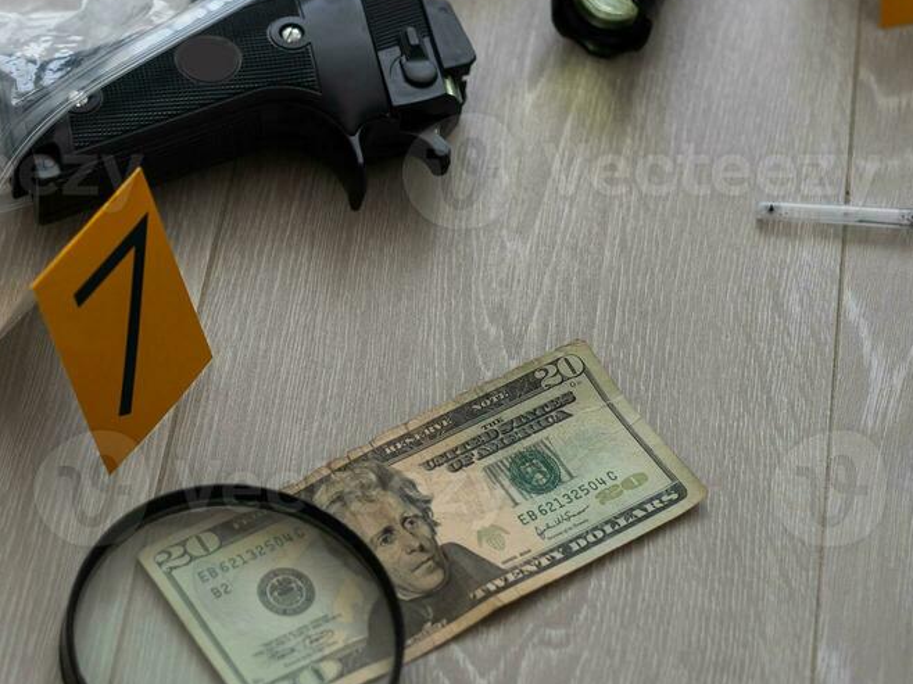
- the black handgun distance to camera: 0.707 m.
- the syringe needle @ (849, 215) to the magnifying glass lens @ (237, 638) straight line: 0.248 m.
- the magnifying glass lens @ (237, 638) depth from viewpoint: 0.629 m.
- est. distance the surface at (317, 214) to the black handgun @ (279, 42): 0.056 m.
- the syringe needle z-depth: 0.731 m.
